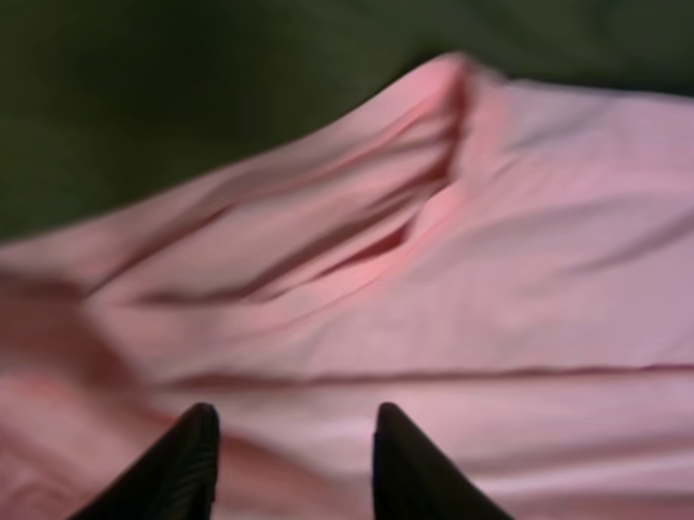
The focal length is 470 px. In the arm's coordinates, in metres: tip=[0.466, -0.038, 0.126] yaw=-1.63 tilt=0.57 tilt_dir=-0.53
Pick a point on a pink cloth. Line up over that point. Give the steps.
Pink cloth: pixel (466, 260)
Spot straight below the gripper: (208, 344)
Offset right in the picture ≈ 0.142 m
Offset up in the picture ≈ 0.042 m
Picture right, in the arm's axes = (cos(yaw), sin(yaw)) = (cos(-1.63), sin(-1.63)) = (-0.059, -0.998)
Picture up, in the arm's axes = (-sin(yaw), cos(yaw)) = (0.998, -0.059)
Move = offset right × picture right + offset up × picture up = 0.142 × (-0.059, -0.998) + 0.042 × (0.998, -0.059) = (0.034, -0.144) m
Goal = tip + move = (0.466, -0.038) + (0.034, -0.144) = (0.500, -0.182) m
Distance to move = √(0.034² + (-0.144)²) = 0.148 m
Lined up before moving (within 0.02 m)? 0.148 ≥ 0.02, so no
